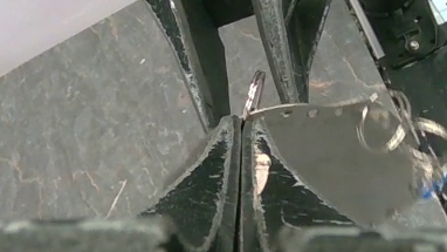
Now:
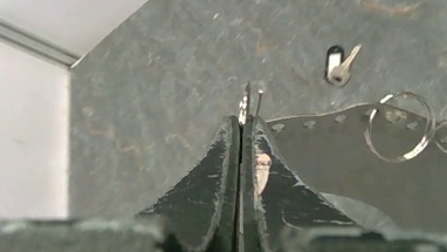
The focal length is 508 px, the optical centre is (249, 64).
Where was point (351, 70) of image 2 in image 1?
hidden
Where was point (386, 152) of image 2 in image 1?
hidden
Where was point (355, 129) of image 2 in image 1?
hidden
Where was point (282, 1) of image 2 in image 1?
hidden
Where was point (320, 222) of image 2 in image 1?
on the gripper
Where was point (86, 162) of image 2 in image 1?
out of view
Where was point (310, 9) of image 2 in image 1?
[235, 71]
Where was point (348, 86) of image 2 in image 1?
hidden
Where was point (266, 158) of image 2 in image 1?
on the gripper
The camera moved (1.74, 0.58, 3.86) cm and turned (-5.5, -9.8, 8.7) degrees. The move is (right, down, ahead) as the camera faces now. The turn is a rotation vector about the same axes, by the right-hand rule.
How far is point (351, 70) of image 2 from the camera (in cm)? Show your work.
Same point in image 1: hidden, so can't triangulate
Depth by eye ≈ 58.5 cm
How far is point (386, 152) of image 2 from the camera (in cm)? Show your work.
Same point in image 1: hidden, so can't triangulate
Depth by eye ≈ 51.0 cm
